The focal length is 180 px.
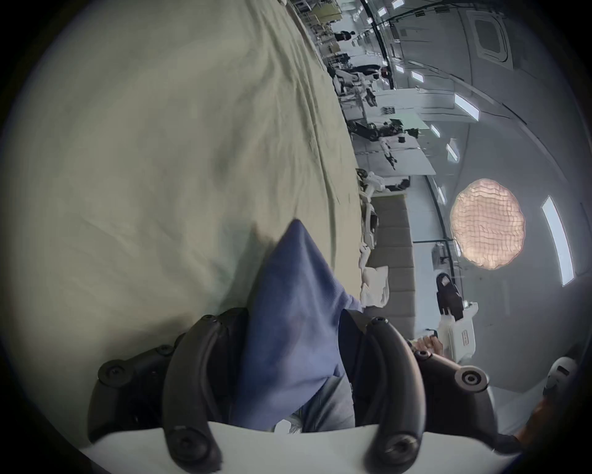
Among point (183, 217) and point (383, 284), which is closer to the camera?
point (183, 217)

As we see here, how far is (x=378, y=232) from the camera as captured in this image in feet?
3.856

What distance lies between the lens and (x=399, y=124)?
201.3cm

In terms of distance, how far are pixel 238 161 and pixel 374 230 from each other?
1.016 m

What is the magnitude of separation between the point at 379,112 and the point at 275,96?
605.4 centimetres

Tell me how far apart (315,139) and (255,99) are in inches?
6.74

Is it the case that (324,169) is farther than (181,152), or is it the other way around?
(324,169)

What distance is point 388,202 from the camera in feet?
4.117

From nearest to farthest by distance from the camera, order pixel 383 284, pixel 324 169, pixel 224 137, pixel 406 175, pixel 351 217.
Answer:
pixel 224 137, pixel 324 169, pixel 351 217, pixel 383 284, pixel 406 175

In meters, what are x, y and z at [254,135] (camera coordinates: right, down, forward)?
(-0.035, -0.085, 0.128)

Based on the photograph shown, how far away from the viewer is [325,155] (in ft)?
1.070

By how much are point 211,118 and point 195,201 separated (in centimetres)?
5.5

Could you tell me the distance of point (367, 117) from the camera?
295.7 centimetres

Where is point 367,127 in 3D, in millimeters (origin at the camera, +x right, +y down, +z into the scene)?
(1105, -1705, 2225)

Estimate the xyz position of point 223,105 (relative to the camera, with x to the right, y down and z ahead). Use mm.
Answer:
(-51, -92, 92)

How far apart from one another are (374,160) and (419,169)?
92.2cm

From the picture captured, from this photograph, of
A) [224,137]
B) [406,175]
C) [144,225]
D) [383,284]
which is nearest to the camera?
[144,225]

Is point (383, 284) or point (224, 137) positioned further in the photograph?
point (383, 284)

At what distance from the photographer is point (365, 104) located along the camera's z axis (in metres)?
2.797

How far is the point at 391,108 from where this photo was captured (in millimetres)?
3928

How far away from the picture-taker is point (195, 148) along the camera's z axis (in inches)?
3.09

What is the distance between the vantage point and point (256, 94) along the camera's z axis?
124 millimetres

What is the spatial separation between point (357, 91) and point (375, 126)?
141.3cm
